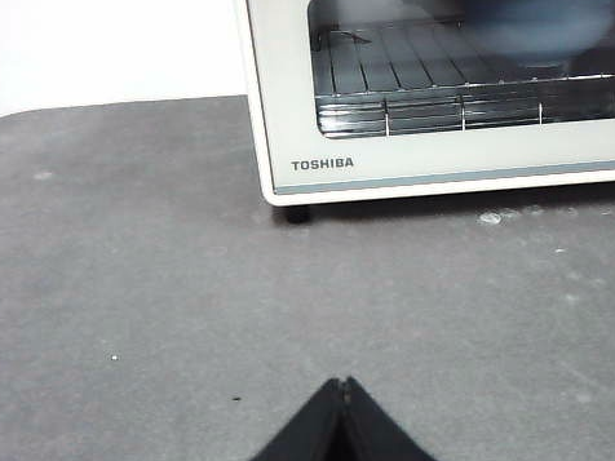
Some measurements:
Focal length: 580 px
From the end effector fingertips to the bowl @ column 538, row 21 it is 31.5 cm.
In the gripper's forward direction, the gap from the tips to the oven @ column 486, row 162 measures 29.9 cm.
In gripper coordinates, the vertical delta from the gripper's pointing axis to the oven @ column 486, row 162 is 0.5 cm up.
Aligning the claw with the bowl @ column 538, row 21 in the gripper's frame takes 11.7 cm right and 9.2 cm up.
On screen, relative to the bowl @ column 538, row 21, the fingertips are lower.
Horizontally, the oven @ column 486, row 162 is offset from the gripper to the right.
